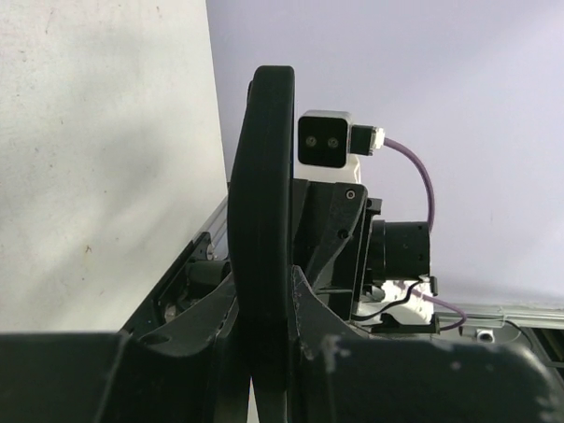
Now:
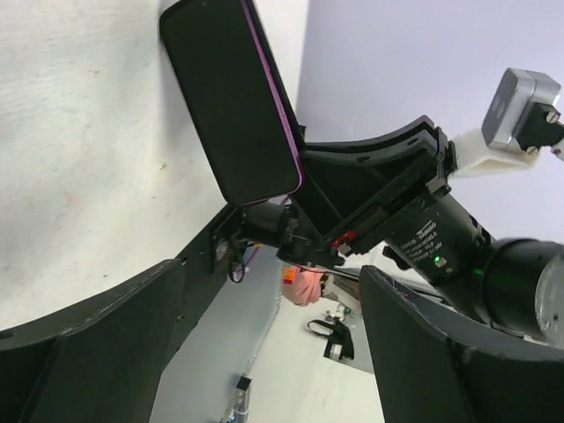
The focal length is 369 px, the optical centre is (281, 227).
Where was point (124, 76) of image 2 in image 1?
[29, 179]
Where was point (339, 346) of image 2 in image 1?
hidden
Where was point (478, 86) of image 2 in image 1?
[380, 118]
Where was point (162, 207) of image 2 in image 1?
[94, 286]
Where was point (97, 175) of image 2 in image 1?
[16, 270]
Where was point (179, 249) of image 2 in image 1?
[123, 322]
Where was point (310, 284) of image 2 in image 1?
hidden
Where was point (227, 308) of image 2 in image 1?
hidden
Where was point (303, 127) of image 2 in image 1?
hidden
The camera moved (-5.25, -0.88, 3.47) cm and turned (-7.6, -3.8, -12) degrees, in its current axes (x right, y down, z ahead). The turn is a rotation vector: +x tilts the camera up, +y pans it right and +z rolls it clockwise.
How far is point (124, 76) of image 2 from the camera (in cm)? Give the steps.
In image 1: (29, 179)
Lens distortion: small
Without the rotation = (29, 179) rotated by (7.6, 3.8, 12) degrees = (75, 82)
Parallax in x = 75 - 124 = -49 px
Pixels from centre = 75 - 281 = -206 px
Depth = (focal length * move right - pixels from centre * move ahead) / parallax = (369 * (-5.25) - (-206) * 3.47) / (-49) = (-1937.25 - (-714.82)) / (-49) = -1222.43 / (-49) = 24.9 cm
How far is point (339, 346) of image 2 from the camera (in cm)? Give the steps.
In image 1: hidden, so can't triangulate
Depth: about 279.8 cm
